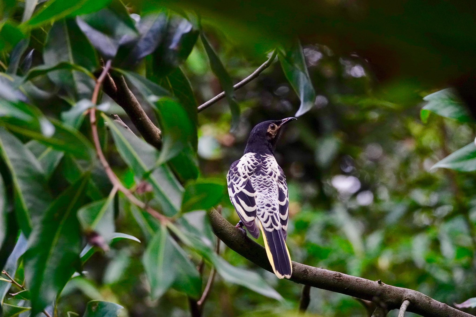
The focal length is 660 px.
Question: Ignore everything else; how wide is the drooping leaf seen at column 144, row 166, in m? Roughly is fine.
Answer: ~0.04 metres.

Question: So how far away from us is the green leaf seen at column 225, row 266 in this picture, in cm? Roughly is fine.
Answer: ~74 centimetres.

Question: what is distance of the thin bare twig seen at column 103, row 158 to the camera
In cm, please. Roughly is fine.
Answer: ~78 centimetres.

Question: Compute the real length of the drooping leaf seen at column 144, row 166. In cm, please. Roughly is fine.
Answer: ~15 centimetres.

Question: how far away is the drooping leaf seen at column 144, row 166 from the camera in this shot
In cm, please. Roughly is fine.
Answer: ~80 centimetres.

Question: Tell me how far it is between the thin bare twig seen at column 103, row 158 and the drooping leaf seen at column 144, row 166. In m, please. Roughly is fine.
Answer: ~0.05 metres.

